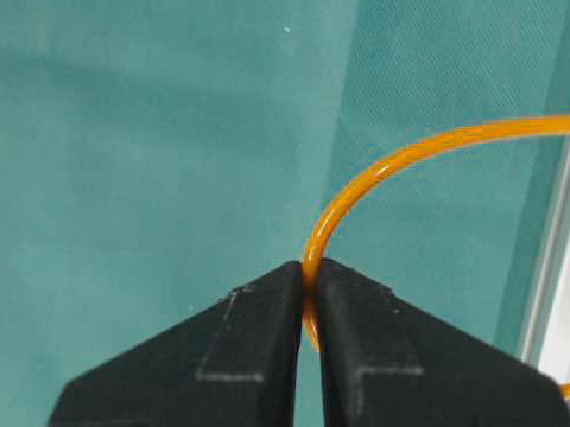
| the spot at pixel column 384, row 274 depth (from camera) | 0.307 m |
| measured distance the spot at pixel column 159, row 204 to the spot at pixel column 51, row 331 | 0.071 m |
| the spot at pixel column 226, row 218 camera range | 0.307 m |
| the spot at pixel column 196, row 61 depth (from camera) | 0.297 m |
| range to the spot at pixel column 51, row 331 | 0.319 m |
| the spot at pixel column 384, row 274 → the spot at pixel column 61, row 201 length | 0.132 m |
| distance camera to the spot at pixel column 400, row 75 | 0.294 m |
